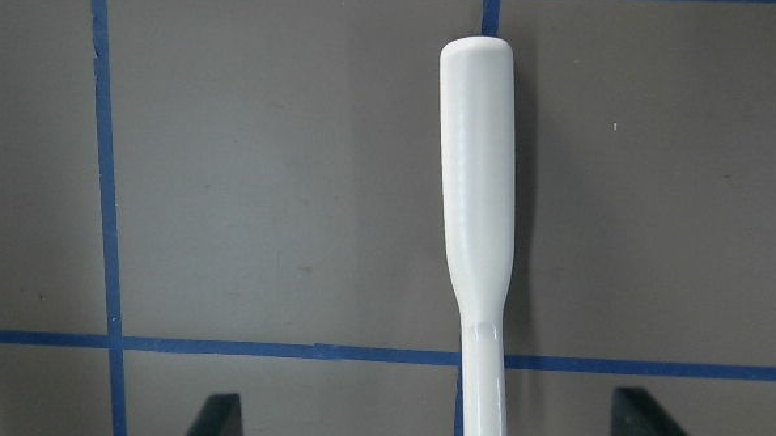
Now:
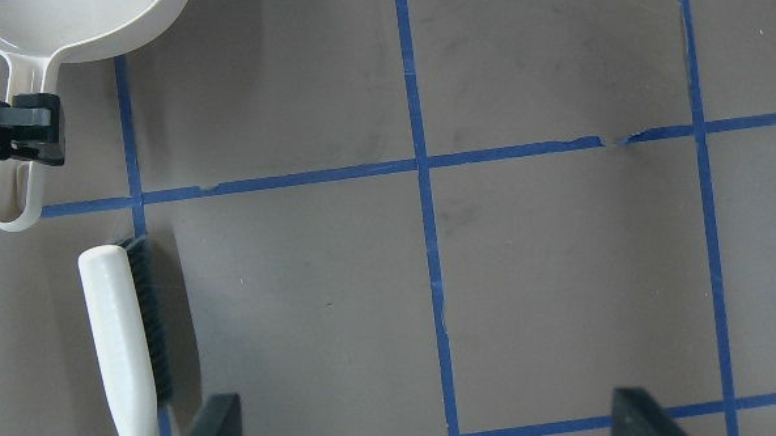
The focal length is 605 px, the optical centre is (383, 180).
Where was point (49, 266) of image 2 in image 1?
[353, 62]
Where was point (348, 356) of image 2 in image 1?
[734, 249]
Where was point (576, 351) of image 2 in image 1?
out of view
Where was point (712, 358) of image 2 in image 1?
out of view
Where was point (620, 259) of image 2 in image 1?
out of view
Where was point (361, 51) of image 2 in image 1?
out of view
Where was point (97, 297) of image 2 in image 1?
[465, 110]
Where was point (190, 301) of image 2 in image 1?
[537, 141]
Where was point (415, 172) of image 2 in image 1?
out of view
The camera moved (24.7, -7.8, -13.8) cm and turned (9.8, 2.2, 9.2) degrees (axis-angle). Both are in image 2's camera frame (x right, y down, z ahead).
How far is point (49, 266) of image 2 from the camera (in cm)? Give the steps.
Same point in image 1: (353, 62)
Lens distortion: small
Without the rotation = (353, 62) rotated by (-9.8, -2.2, -9.2) degrees = (320, 174)
Shift in x = 320 - 49 = 271 px
Pixels from centre = 320 - 383 = -63 px
Depth = (focal length * move right - pixels from centre * move ahead) / shift = (605 * 24.7 - (-63) * (-13.8)) / 271 = (14943.5 - 869.4) / 271 = 14074.1 / 271 = 51.9 cm
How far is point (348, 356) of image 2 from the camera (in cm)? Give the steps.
Same point in image 1: (734, 249)
Lens distortion: small
Without the rotation = (734, 249) rotated by (-9.8, -2.2, -9.2) degrees = (727, 297)
Shift in x = 727 - 348 = 379 px
Pixels from centre = 727 - 383 = 344 px
Depth = (focal length * move right - pixels from centre * move ahead) / shift = (605 * 24.7 - 344 * (-13.8)) / 379 = (14943.5 - (-4747.2)) / 379 = 19690.7 / 379 = 52.0 cm
